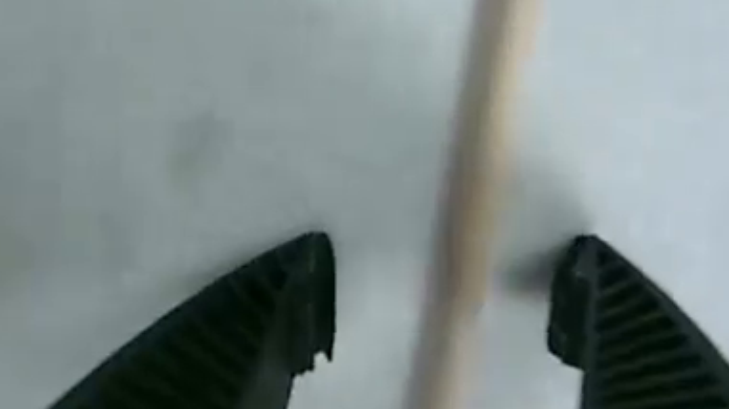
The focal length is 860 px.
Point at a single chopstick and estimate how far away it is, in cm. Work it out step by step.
Position in the image: (492, 83)
Edge pixels: (435, 252), (493, 262)
Span in the image = √((493 - 435)² + (262 - 252)²) = 59 px
True span ≈ 1.0 cm
Depth = focal length · true span / span in the image = 860 · 1.0 / 59 = 14.6 cm
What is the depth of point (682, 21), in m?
0.14
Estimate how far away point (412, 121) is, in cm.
13.8
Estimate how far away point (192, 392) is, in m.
0.10
